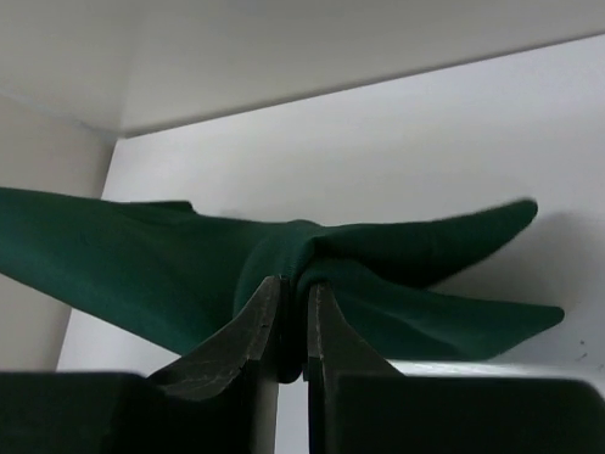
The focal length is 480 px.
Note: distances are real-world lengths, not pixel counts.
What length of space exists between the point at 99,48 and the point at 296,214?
32.0cm

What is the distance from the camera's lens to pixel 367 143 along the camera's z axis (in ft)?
1.842

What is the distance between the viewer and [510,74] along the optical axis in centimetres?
47.6

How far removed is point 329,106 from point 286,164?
9.3cm

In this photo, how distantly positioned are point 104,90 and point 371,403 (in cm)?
78.0

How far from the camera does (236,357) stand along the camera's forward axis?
8.6 centimetres

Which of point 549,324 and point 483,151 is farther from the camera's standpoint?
point 483,151

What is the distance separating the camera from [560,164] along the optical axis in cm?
42.3

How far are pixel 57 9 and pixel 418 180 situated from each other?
43.3cm

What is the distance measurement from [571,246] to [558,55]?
0.629ft

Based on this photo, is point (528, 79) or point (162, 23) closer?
point (528, 79)

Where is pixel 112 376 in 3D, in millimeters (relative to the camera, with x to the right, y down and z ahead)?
(-14, 11, 35)

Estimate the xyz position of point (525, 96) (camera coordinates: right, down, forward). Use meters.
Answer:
(0.219, -0.128, 0.461)

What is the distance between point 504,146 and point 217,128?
17.34 inches

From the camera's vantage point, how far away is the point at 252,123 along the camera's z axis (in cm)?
69.7

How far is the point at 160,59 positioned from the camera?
602mm

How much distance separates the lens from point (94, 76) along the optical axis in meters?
0.676

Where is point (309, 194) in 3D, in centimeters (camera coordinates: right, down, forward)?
(0.9, -4.1, 59.2)

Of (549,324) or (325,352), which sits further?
(549,324)

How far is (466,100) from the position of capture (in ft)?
1.634

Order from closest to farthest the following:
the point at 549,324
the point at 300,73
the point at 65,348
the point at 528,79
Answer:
the point at 549,324, the point at 528,79, the point at 300,73, the point at 65,348

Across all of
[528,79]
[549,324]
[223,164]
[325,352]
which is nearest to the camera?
[325,352]

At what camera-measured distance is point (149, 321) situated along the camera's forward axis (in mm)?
273
